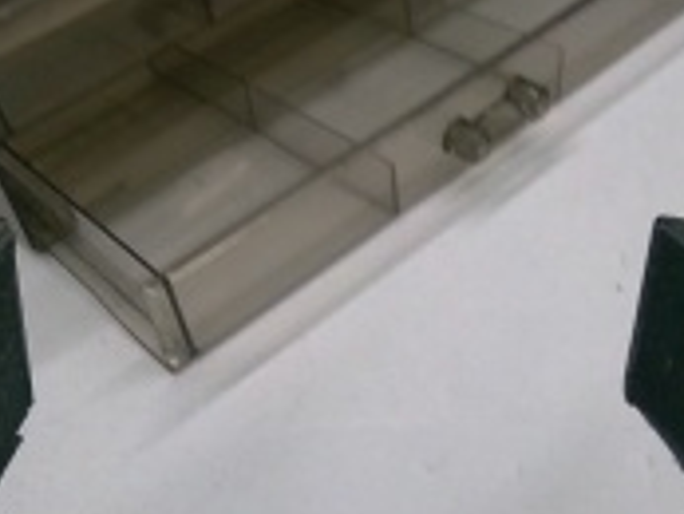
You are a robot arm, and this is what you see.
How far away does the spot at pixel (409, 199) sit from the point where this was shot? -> roughly 0.247 metres
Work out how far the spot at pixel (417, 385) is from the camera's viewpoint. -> roughly 0.200 metres
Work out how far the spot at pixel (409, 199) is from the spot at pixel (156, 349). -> roughly 0.084 metres
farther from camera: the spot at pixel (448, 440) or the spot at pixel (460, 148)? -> the spot at pixel (460, 148)
